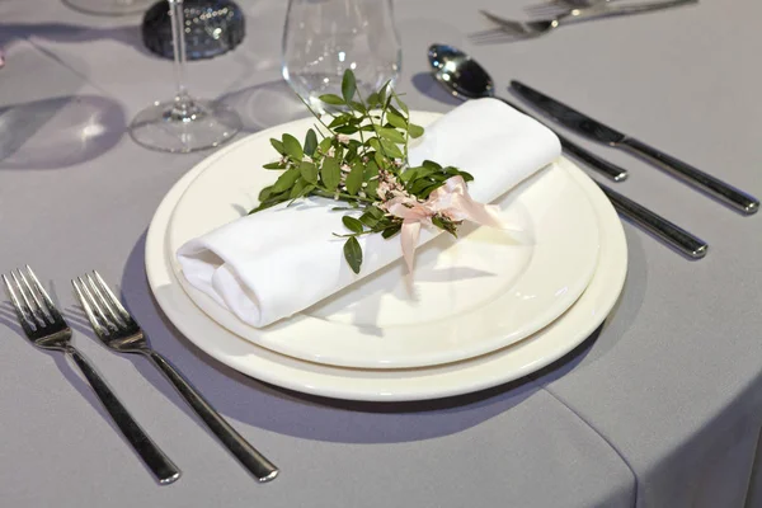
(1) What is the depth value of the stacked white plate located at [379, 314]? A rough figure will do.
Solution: Maybe 0.86m.
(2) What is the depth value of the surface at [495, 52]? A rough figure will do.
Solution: Maybe 1.24m.
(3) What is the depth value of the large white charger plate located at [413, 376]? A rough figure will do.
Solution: Maybe 0.81m.
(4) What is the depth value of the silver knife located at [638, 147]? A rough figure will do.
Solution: Maybe 1.07m.
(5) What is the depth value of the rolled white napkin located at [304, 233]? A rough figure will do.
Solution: Maybe 0.85m.
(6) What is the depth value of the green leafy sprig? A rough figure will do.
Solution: Maybe 0.88m.
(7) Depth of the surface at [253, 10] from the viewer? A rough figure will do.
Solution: 1.32m.
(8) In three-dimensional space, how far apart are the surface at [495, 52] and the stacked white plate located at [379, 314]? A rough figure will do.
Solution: It's about 0.45m.
